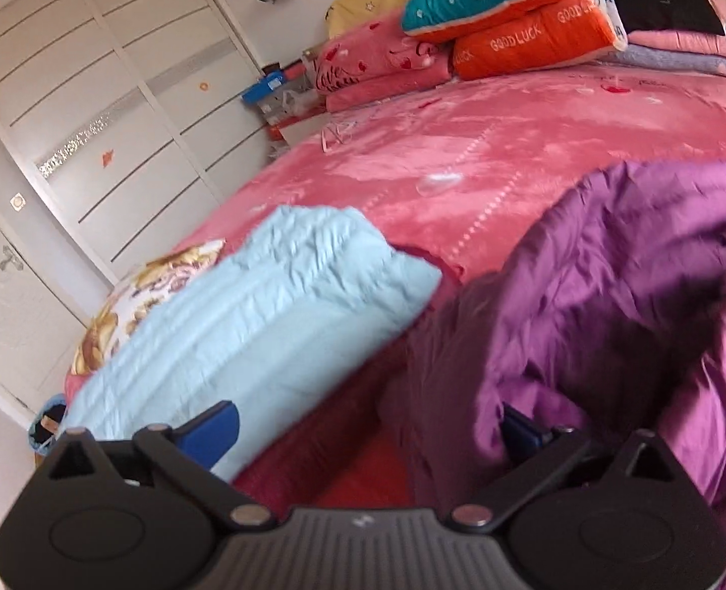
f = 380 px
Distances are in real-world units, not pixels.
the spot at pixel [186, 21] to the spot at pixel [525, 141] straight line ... 2.25 metres
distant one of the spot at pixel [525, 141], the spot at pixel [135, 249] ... the spot at pixel [135, 249]
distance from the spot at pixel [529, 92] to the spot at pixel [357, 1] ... 1.15 metres
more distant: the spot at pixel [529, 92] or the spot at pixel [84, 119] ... the spot at pixel [84, 119]
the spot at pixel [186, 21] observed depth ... 1.66 metres
